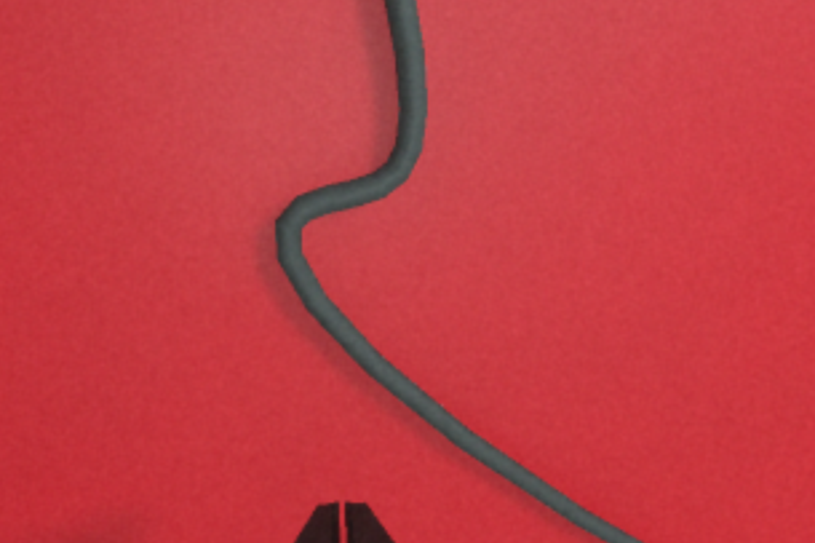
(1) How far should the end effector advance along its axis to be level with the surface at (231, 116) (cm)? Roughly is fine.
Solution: 3 cm
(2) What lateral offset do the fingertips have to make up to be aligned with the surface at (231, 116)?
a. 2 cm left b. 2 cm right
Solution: a. 2 cm left
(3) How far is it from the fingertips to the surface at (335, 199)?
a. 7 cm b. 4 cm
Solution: a. 7 cm
